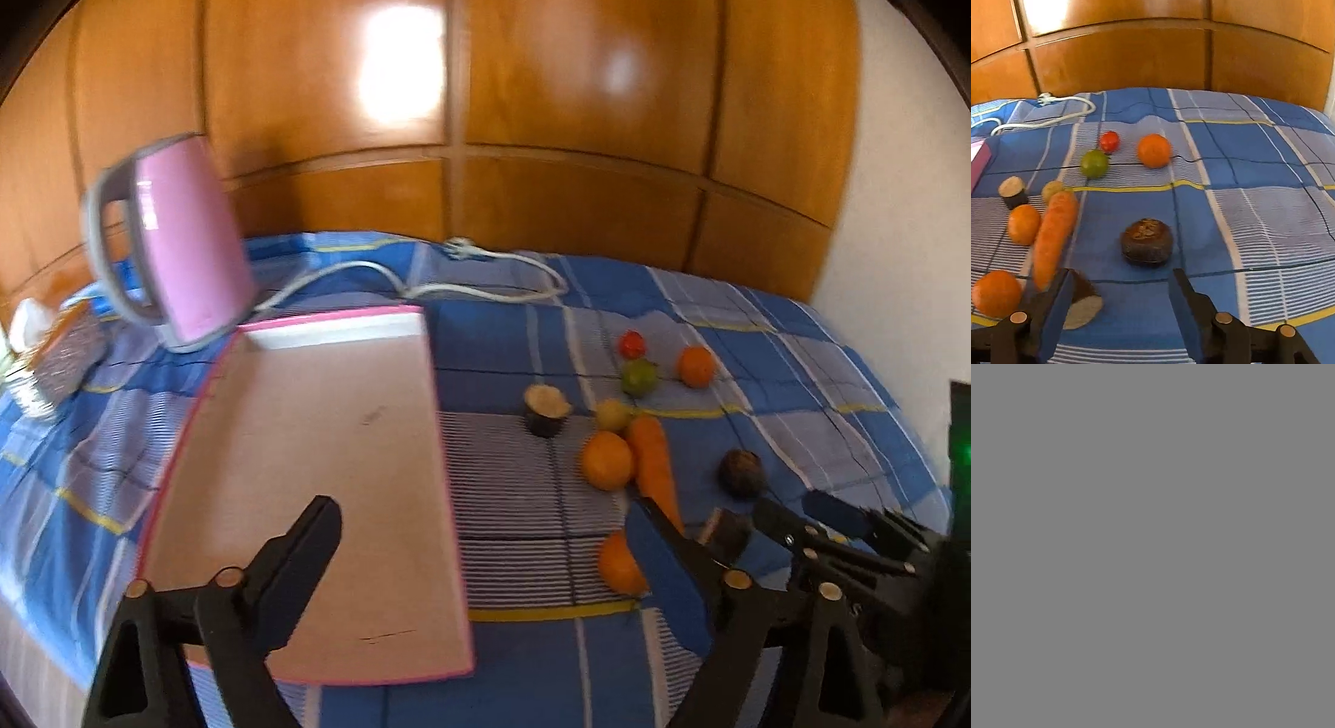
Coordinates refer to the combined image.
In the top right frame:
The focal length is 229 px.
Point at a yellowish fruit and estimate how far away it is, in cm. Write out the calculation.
Pixel: (1053, 189)
Edge pixels: (1042, 197), (1061, 182)
Span in pixels = √((1061 − 1042)² + (197 − 182)²) = 24 px
Actual span ≈ 2.5 cm
Distance from the camera = focal length × actual span / span in pixels = 229 × 2.5 / 24 = 23.9 cm
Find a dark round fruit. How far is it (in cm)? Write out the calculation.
Pixel: (1147, 241)
Edge pixels: (1120, 239), (1173, 244)
Span in pixels = √((1173 − 1120)² + (244 − 239)²) = 53 px
Actual span ≈ 4.0 cm
Distance from the camera = focal length × actual span / span in pixels = 229 × 4.0 / 53 = 17.3 cm
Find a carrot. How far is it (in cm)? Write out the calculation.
Pixel: (1055, 235)
Edge pixels: (1036, 234), (1066, 244)
Span in pixels = √((1066 − 1036)² + (244 − 234)²) = 32 px
Actual span ≈ 2.6 cm
Distance from the camera = focal length × actual span / span in pixels = 229 × 2.6 / 32 = 18.6 cm
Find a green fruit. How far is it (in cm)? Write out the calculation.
Pixel: (1094, 164)
Edge pixels: (1094, 149), (1094, 179)
Span in pixels = 179 − 149 = 30 px
Actual span ≈ 3.3 cm
Distance from the camera = focal length × actual span / span in pixels = 229 × 3.3 / 30 = 25.2 cm
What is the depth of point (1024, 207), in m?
0.200
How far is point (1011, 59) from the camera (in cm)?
39.4
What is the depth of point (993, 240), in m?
0.210
